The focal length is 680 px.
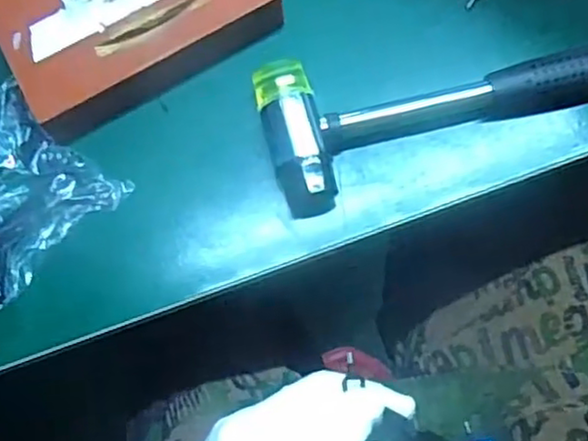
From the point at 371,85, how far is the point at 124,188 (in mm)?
143

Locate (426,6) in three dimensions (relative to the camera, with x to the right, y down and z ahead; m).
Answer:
(0.070, -0.113, 0.380)

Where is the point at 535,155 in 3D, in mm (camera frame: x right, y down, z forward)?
(124, -32, 363)

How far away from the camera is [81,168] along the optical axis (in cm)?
36.4

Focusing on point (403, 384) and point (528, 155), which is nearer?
point (528, 155)

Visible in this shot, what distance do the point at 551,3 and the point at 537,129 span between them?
0.070 m

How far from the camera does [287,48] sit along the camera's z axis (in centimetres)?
37.1

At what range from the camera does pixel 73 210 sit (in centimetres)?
36.2

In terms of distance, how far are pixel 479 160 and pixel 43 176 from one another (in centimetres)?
23.2

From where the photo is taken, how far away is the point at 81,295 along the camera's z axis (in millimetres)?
358

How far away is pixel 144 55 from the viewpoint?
352 mm

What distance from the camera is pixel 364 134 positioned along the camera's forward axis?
1.153 feet

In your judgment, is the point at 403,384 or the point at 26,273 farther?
the point at 403,384

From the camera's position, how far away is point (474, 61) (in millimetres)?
372

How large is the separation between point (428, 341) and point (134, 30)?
34.7 centimetres

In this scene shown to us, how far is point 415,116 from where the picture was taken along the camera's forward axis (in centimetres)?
35.3

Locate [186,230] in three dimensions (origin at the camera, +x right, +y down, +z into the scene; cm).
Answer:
(-5.8, 0.6, 36.4)

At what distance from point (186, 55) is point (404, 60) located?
11.6 centimetres

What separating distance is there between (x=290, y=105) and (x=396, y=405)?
0.156m

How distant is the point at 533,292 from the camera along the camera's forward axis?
0.515 metres
